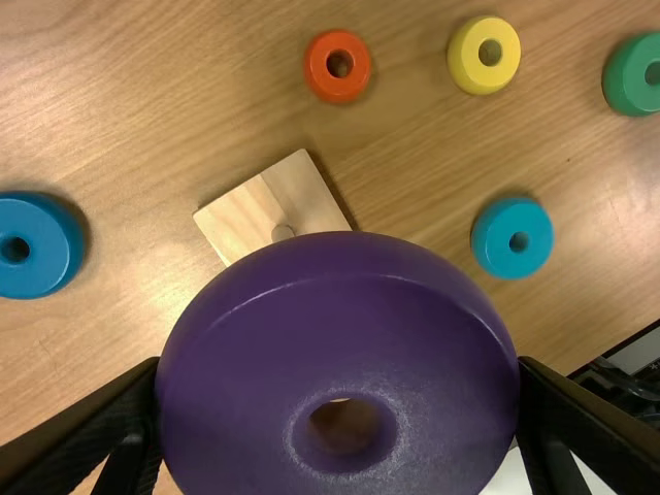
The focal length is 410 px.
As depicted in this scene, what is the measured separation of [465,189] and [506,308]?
10.8 centimetres

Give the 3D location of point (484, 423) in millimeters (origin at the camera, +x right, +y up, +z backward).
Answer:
(30, -36, -80)

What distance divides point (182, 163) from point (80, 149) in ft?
0.20

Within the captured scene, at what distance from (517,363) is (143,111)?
0.841 feet

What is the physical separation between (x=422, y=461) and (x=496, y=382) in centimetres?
2.3

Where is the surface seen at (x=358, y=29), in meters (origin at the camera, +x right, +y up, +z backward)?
(0.016, 0.142, -0.264)

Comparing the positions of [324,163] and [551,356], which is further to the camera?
[551,356]

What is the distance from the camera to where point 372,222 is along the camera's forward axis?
0.967 feet

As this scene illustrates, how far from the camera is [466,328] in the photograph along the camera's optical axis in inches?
2.86

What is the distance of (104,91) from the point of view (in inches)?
9.67

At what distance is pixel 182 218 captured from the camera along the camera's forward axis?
0.27 m

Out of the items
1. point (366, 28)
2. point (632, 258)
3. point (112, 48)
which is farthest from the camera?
point (632, 258)

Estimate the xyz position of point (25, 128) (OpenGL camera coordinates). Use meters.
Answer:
(-0.187, 0.071, -0.242)

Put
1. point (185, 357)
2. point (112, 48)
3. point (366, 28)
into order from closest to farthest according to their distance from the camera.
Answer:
1. point (185, 357)
2. point (112, 48)
3. point (366, 28)

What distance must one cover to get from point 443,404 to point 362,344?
2.2 centimetres

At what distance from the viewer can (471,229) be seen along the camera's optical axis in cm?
31.0

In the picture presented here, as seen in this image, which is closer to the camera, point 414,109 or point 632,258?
point 414,109

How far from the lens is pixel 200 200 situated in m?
0.27

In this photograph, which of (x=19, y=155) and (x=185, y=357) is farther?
(x=19, y=155)

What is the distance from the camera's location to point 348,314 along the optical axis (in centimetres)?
6.9

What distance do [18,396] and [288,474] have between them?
29.4 cm

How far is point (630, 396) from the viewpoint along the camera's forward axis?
367 millimetres

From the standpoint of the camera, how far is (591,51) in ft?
0.97
